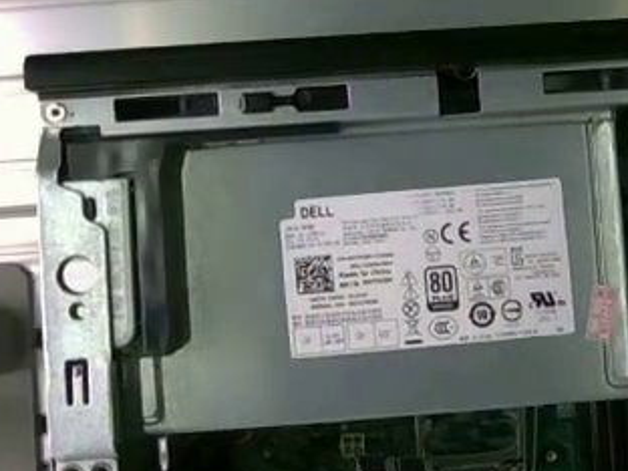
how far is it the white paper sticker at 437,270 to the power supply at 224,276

5.8 cm

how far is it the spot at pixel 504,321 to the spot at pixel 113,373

10.3 cm

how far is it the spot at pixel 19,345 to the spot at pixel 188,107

21.4 cm

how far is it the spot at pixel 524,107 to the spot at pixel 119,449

13.6 cm

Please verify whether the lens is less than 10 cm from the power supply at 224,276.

No

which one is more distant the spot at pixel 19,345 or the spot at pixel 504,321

The spot at pixel 19,345

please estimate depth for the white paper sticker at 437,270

21.6 cm

